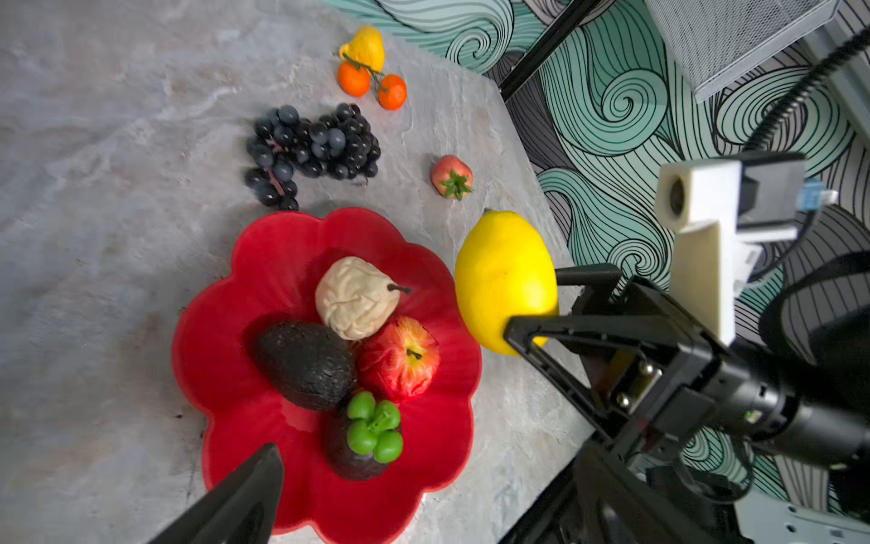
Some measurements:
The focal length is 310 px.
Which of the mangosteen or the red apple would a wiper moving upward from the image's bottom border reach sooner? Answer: the mangosteen
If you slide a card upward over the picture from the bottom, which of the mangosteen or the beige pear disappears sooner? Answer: the mangosteen
